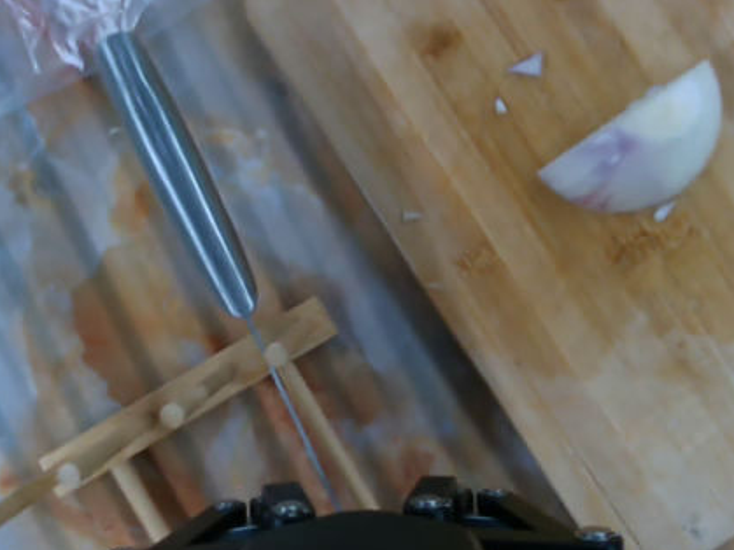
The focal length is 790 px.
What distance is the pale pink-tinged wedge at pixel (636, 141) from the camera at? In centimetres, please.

The depth is 33.0cm.

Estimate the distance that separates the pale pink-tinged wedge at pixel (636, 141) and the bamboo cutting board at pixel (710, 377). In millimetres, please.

Close to 119mm.

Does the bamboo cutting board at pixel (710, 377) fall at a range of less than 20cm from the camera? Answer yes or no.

No

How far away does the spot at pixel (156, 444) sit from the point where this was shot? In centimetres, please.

Its depth is about 39.9cm.

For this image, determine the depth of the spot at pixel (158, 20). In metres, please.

Estimated at 0.388m.

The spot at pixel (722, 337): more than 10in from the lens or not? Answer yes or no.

Yes

